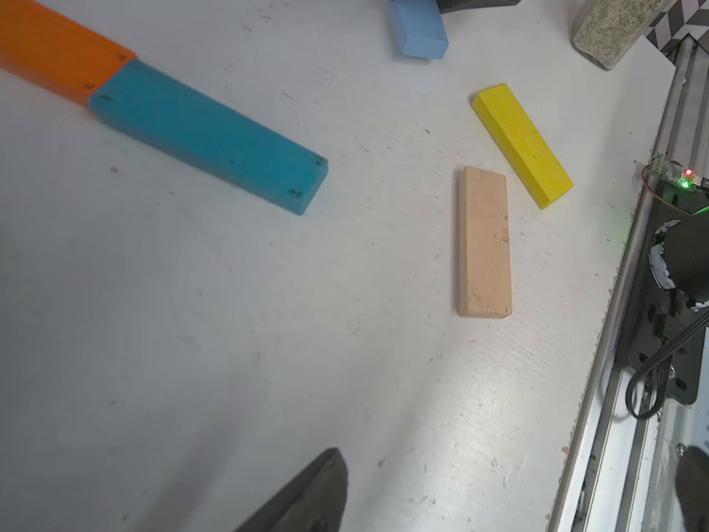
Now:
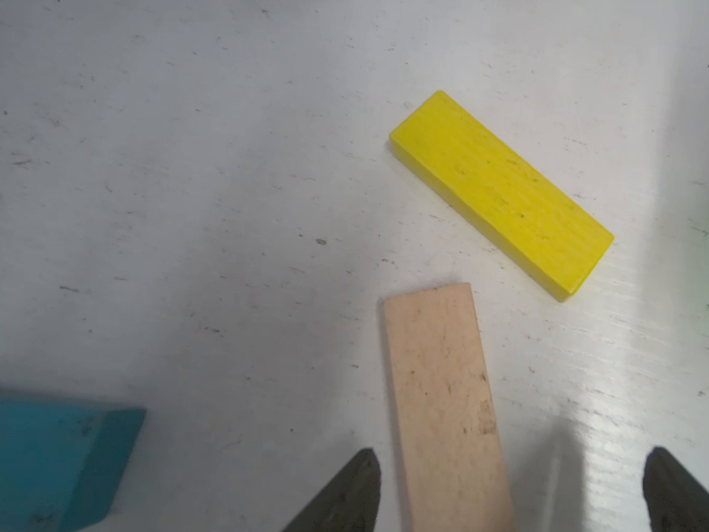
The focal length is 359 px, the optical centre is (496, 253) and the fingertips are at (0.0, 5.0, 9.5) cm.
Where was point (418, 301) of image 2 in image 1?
[482, 173]
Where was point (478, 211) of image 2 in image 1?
[513, 147]
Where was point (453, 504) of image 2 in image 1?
[486, 263]
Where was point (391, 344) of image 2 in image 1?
[466, 186]
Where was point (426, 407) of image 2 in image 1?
[479, 219]
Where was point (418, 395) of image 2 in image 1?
[476, 213]
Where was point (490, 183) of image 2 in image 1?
[521, 137]
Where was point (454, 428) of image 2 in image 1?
[490, 233]
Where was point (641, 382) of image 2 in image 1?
[571, 259]
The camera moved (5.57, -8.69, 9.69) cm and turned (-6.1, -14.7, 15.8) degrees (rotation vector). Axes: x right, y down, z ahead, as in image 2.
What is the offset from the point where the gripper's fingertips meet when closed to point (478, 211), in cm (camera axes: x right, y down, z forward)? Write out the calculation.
Match in image 1: (513, 147)
Lens distortion: small
Without the rotation = (513, 147) rotated by (6.1, 14.7, -15.8) degrees = (572, 86)
Disparity in y = 86 - 211 = -125 px
Pixels from centre = 86 - 253 = -167 px
Depth = (focal length · move down - pixels from centre · move ahead) / disparity = (359 · (-8.69) - (-167) · 9.69) / (-125) = (-3119.71 - (-1618.23)) / (-125) = -1501.48 / (-125) = 12.0 cm
Right of the camera = (x - centre x) · depth / focal length = (478 - 496) · 12.0 / 359 = -0.6 cm
Down from the camera = (y - centre y) · depth / focal length = (211 - 253) · 12.0 / 359 = -1.4 cm
Offset = (right, down, depth) - fingertips = (-0.6, -1.4, 12.0) - (0.0, 5.0, 9.5) = (-0.6, -6.4, 2.5) cm
If I closed now, would that point be between the fingertips? no
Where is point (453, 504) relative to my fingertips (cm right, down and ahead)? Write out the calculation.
Match in image 1: (486, 263)
Lens distortion: small
Without the rotation = (486, 263) rotated by (6.1, 14.7, -15.8) degrees = (576, 214)
Disparity in y = 214 - 504 = -290 px
Pixels from centre = 214 - 253 = -39 px
Depth = (focal length · move down - pixels from centre · move ahead) / disparity = (359 · (-8.69) - (-39) · 9.69) / (-290) = (-3119.71 - (-377.91)) / (-290) = -2741.8 / (-290) = 9.5 cm
Right of the camera ≈ -1.2 cm
Down from the camera ≈ 6.2 cm
Offset = (right, down, depth) - fingertips = (-1.2, 6.2, 9.5) - (0.0, 5.0, 9.5) = (-1.2, 1.2, 0.0) cm
If I closed now, would that point be between the fingertips? yes
